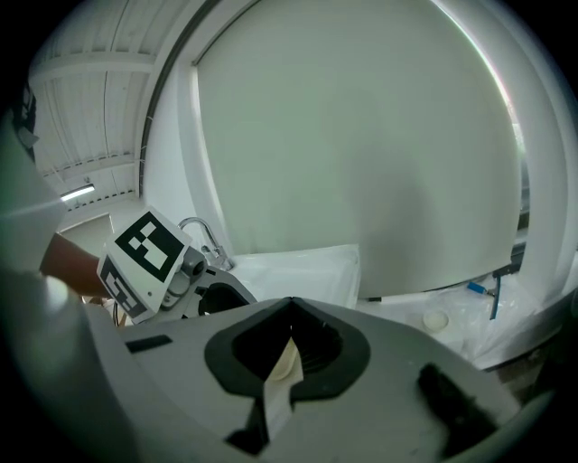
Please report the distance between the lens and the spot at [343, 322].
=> About 0.06 metres.
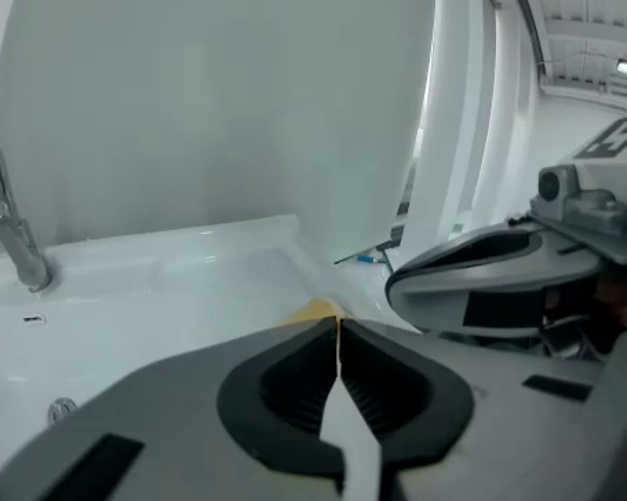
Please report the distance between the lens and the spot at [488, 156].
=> About 1.29 metres.
